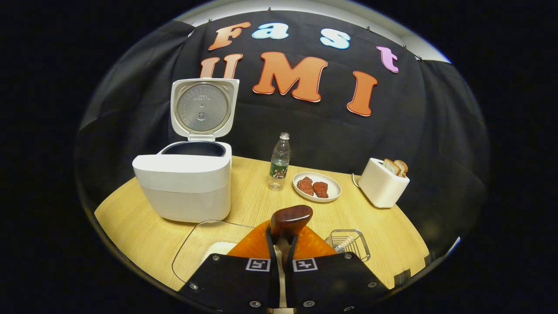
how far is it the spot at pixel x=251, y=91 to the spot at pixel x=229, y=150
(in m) That's roughly 0.456 m.
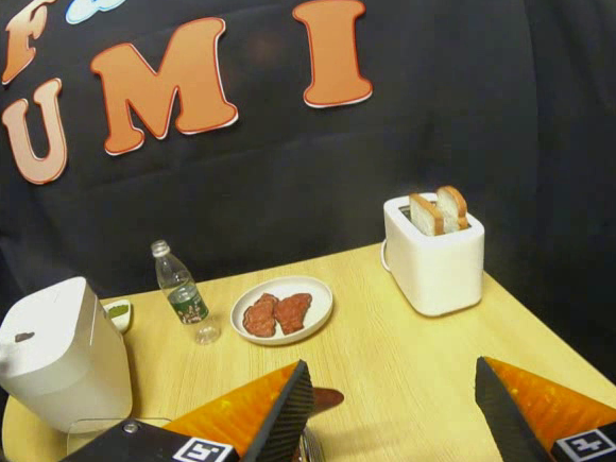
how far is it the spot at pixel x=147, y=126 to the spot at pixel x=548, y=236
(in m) That's roughly 1.128 m.
